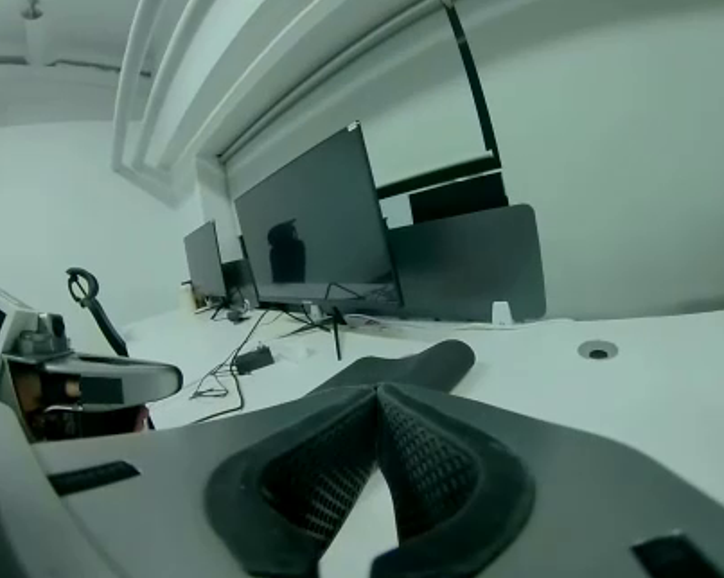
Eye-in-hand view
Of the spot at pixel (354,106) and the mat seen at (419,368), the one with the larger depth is the spot at pixel (354,106).
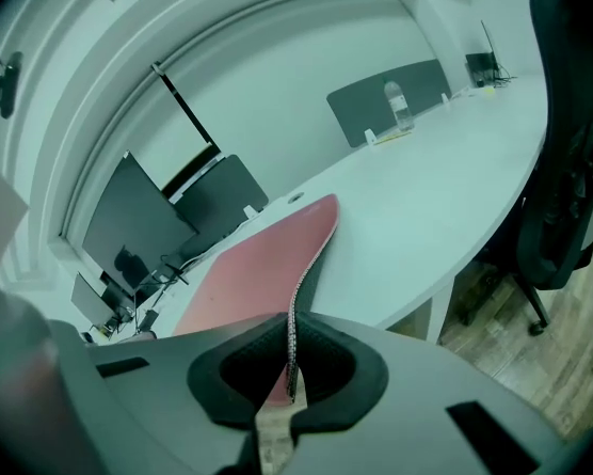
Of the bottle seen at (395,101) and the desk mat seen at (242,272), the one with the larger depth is the bottle.
